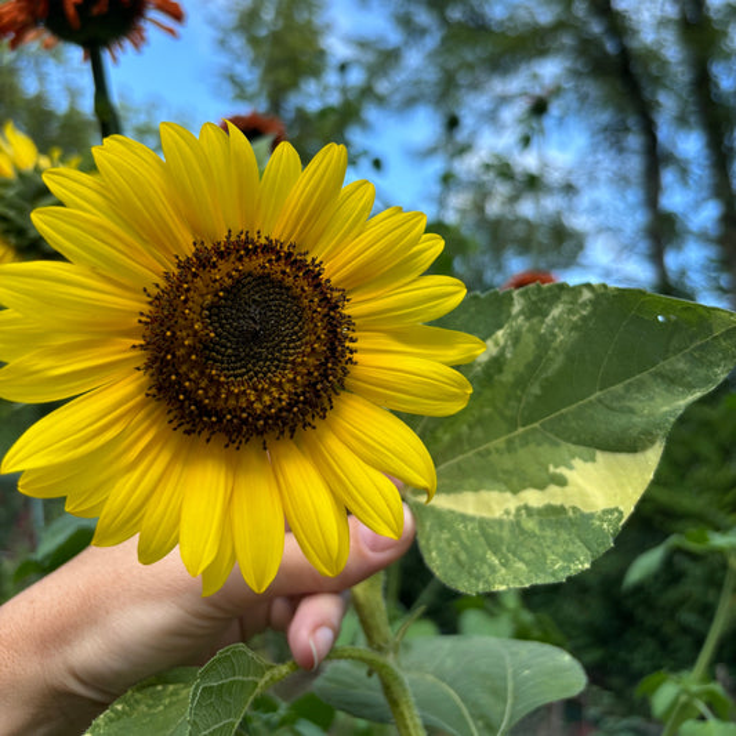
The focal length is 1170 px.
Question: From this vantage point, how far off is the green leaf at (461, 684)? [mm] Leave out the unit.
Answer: 432

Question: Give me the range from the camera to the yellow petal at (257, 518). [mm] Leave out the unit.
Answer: 339

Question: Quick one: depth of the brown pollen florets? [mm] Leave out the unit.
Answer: 363

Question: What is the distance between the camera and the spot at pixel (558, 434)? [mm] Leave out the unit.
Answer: 366

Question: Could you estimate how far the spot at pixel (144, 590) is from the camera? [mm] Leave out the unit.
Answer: 403

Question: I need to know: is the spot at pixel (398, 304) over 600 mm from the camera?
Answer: No

